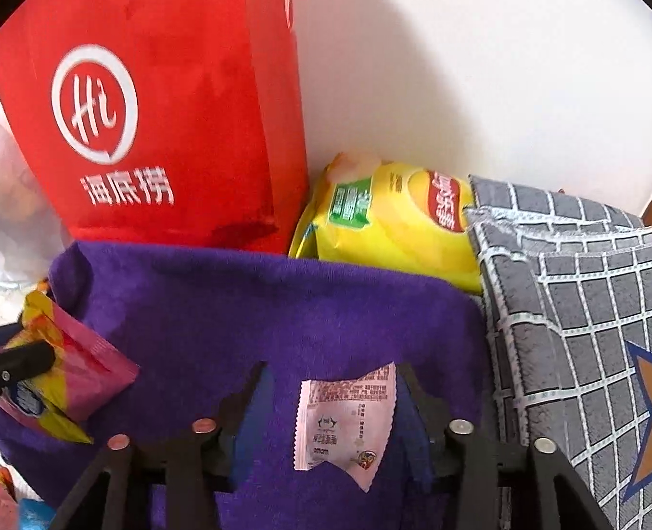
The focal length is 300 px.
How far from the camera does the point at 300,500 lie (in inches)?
4.75

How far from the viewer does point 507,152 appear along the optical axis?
0.770 ft

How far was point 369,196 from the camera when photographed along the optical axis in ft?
0.680

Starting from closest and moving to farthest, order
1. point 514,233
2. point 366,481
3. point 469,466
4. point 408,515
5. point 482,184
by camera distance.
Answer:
point 469,466, point 408,515, point 366,481, point 514,233, point 482,184

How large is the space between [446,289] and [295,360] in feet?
0.339

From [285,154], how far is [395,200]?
0.274 feet

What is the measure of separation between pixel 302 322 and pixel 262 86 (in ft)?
0.461

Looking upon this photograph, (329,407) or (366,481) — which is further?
(329,407)

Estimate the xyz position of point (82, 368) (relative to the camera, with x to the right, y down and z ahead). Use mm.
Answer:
(-154, 59, 131)

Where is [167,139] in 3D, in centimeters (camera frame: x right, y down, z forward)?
(-8.5, -7.0, 13.4)

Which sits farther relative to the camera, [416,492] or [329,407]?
[329,407]

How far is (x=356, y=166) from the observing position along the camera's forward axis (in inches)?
9.10

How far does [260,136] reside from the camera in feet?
0.434

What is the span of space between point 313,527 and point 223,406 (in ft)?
0.324

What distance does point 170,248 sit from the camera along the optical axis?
7.76 inches

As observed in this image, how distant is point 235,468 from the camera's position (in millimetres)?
61

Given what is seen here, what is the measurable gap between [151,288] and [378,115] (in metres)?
0.237

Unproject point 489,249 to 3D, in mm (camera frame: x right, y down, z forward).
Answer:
(95, -11, 155)

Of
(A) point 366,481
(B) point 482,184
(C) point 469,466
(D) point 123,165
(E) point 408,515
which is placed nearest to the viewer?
(C) point 469,466

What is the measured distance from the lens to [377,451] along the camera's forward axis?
0.134 metres

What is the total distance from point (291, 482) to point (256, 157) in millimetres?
172

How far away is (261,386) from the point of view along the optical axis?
0.097 meters

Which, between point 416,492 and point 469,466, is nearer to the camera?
point 469,466
